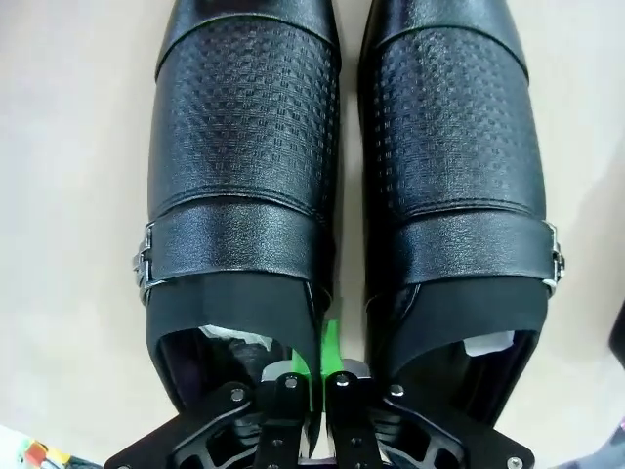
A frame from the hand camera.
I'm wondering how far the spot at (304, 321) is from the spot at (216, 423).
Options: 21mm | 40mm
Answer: 40mm
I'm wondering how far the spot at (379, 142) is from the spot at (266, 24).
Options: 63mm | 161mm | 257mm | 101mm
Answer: 63mm
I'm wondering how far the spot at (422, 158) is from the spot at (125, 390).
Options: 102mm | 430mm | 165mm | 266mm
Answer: 266mm
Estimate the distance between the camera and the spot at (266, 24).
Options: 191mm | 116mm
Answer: 116mm
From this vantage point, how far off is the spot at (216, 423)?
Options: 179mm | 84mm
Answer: 84mm
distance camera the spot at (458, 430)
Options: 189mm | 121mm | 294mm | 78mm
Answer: 78mm
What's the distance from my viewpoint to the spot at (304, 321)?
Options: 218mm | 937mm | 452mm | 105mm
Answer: 105mm
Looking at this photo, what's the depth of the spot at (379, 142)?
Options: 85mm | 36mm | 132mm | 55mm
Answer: 132mm
